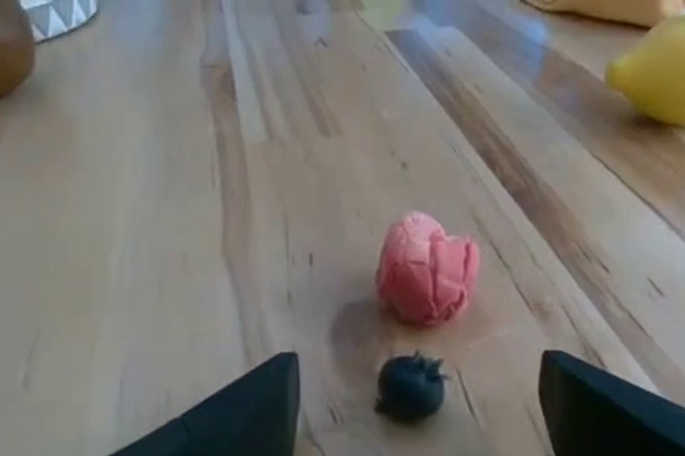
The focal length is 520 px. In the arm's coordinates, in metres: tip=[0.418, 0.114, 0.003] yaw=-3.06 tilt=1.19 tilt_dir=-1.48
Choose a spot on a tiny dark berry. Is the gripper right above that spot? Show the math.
Tiny dark berry: at (412, 387)
Going straight down, the gripper lands at: (426, 399)
Error right in the picture ≈ -0.004 m
Error up in the picture ≈ 0.002 m
Picture right, in the arm's axes = (cos(yaw), sin(yaw)) = (cos(-3.06), sin(-3.06)) = (-0.997, -0.082)
Picture up, in the arm's axes = (-sin(yaw), cos(yaw)) = (0.082, -0.997)
Move = error right · picture right + error up · picture up = -0.004 · (-0.997, -0.082) + 0.002 · (0.082, -0.997) = (0.004, -0.002) m
Goal = tip + move = (0.418, 0.114) + (0.004, -0.002) = (0.422, 0.112) m
Length of the move = √(0.004² + (-0.002)²) = 0.004 m
Lined up (within 0.02 m)? 0.004 < 0.02, so yes
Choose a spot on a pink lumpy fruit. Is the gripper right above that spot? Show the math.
Pink lumpy fruit: at (426, 267)
Going straight down, the gripper lands at: (426, 399)
Error right in the picture ≈ 0.001 m
Error up in the picture ≈ 0.029 m
Picture right, in the arm's axes = (cos(yaw), sin(yaw)) = (cos(-3.06), sin(-3.06)) = (-0.997, -0.082)
Picture up, in the arm's axes = (-sin(yaw), cos(yaw)) = (0.082, -0.997)
Move = error right · picture right + error up · picture up = 0.001 · (-0.997, -0.082) + 0.029 · (0.082, -0.997) = (0.001, -0.029) m
Goal = tip + move = (0.418, 0.114) + (0.001, -0.029) = (0.419, 0.085) m
Length of the move = √(0.001² + (-0.029)²) = 0.029 m
Lined up (within 0.02 m)? 0.029 ≥ 0.02, so no
